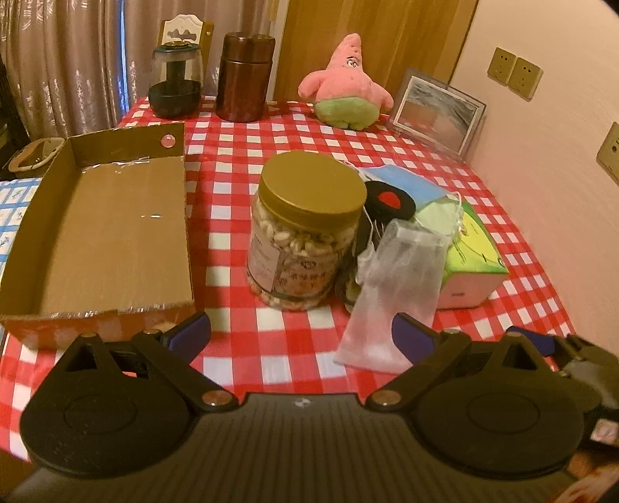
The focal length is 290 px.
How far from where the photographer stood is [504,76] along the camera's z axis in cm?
47.6

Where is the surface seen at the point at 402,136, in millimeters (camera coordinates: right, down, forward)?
(257, -278, 666)

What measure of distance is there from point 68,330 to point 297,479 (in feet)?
0.84

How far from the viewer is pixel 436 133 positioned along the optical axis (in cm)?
62.8

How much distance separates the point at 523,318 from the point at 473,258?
19.1 cm

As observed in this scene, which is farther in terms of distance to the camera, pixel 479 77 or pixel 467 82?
pixel 467 82

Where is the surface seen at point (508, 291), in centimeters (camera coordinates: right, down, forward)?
(32.9, 7.4, 36.9)

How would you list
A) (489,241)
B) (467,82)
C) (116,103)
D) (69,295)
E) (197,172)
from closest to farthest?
(69,295), (489,241), (197,172), (467,82), (116,103)

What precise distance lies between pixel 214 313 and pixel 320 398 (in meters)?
0.24

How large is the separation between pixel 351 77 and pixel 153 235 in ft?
1.68

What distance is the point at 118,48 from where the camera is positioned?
1.04m

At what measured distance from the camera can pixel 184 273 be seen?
0.30 m

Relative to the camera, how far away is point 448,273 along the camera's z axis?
0.905 ft

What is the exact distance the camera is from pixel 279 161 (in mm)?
248

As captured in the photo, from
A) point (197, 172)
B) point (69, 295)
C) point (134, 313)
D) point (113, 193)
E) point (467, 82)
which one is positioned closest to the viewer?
point (134, 313)

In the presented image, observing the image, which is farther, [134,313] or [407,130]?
[407,130]

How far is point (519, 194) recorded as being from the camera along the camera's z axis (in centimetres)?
49.7

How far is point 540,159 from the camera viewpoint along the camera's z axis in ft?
1.41

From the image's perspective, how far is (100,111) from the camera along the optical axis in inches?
50.43

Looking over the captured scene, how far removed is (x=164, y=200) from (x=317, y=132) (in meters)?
0.37

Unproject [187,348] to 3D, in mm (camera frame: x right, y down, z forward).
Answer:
(-48, 43, 109)

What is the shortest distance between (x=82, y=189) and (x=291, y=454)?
479 millimetres

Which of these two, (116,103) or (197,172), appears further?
(116,103)
